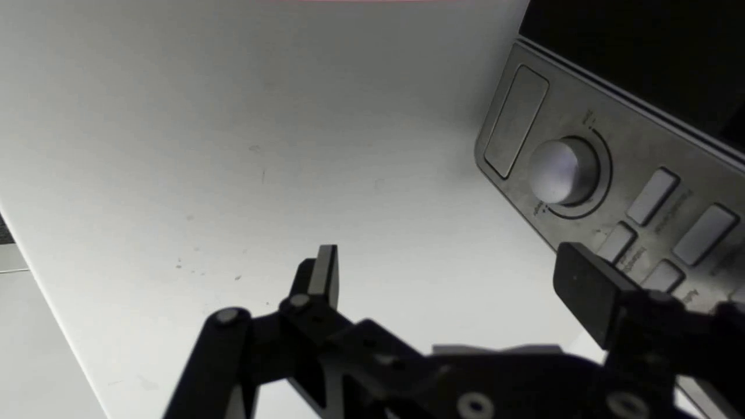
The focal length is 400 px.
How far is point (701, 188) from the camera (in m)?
0.138
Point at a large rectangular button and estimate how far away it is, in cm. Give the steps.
Position in the image: (528, 88)
Edge pixels: (493, 167), (535, 73)
Size in the image = √((535 - 493)² + (167 - 73)²) = 103 px
True size ≈ 5.8 cm
Distance from the camera = focal length × true size / size in the image = 400 × 5.8 / 103 = 22.5 cm
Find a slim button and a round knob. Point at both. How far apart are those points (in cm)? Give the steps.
Slim button: at (663, 181), depth ≈ 14.9 cm
Round knob: at (562, 166), depth ≈ 17.9 cm
Difference in the image plane ≈ 2.4 cm
Depth difference = 17.9 - 14.9 = 3.0 cm
Straight-line distance = √(difference in the image plane² + depth difference²) = √(2.4² + 3.0²) = 3.8 cm
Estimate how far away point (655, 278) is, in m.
0.155
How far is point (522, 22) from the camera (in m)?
0.214
